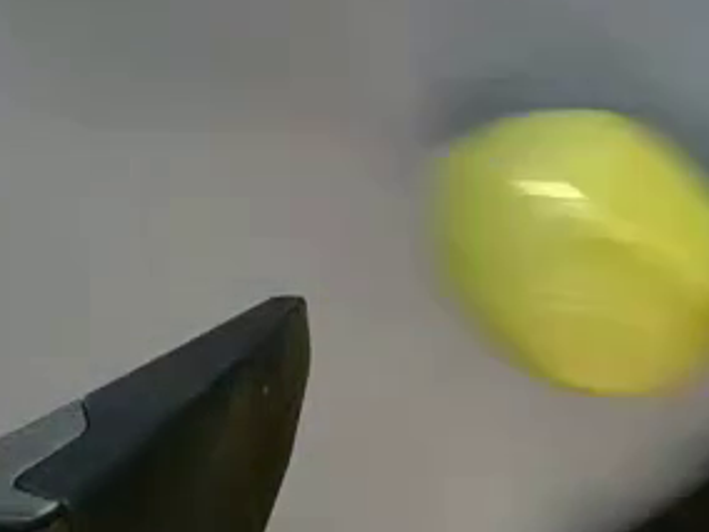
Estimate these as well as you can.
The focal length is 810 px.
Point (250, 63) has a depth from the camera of 6.1 inches.
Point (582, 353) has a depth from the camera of 6.0 inches.
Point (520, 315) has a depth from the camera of 5.9 inches.
